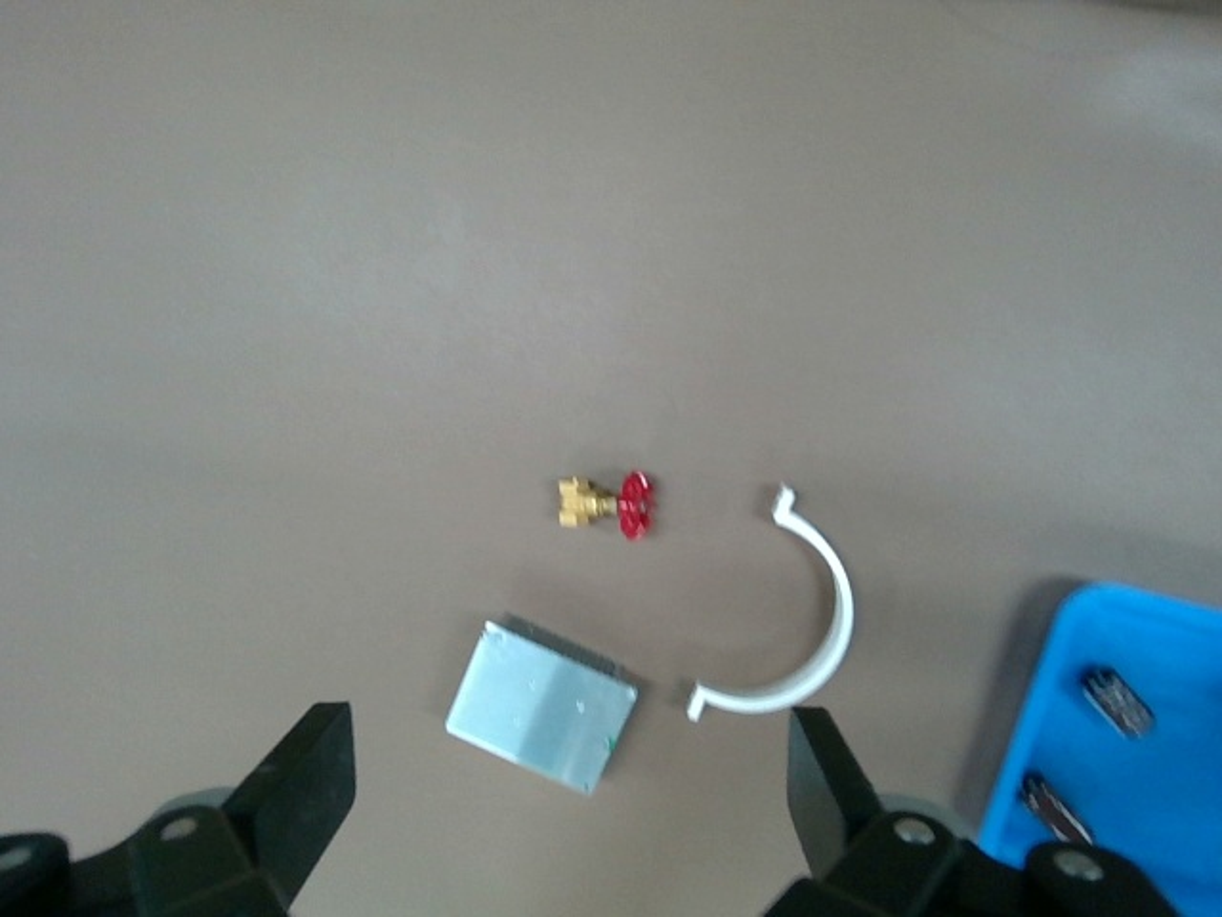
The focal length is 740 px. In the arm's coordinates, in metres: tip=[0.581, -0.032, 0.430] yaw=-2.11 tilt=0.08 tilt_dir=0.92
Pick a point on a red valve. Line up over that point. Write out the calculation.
Red valve: at (634, 501)
Going straight down, the gripper lands at: (648, 506)
Gap right in the picture ≈ -0.009 m
Gap up in the picture ≈ 0.005 m
Picture right, in the arm's axes = (cos(yaw), sin(yaw)) = (cos(-2.11), sin(-2.11)) = (-0.513, -0.858)
Picture up, in the arm's axes = (-sin(yaw), cos(yaw)) = (0.858, -0.513)
Move = gap right × picture right + gap up × picture up = -0.009 × (-0.513, -0.858) + 0.005 × (0.858, -0.513) = (0.009, 0.005) m
Target = tip + move = (0.581, -0.032) + (0.009, 0.005) = (0.590, -0.027) m
Length of the move = √(0.009² + 0.005²) = 0.010 m
Lined up already (within 0.02 m)? 0.010 < 0.02, so yes
